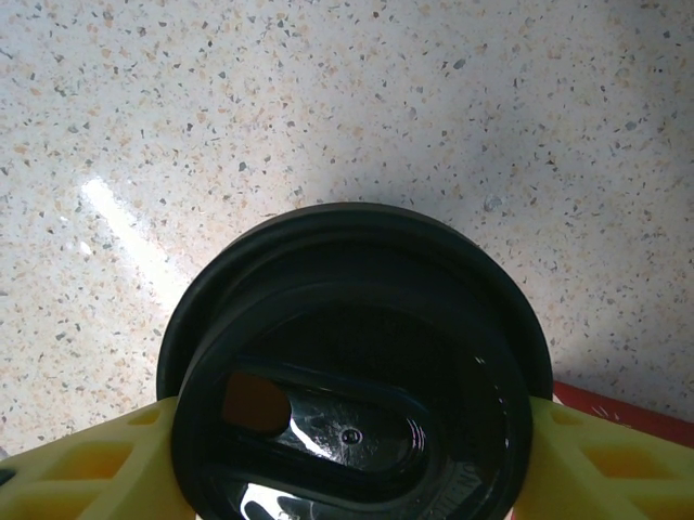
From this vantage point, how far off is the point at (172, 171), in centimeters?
19
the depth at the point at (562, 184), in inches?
8
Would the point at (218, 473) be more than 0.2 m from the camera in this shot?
No.
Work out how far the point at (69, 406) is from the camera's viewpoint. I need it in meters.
0.22
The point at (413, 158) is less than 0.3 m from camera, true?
Yes.
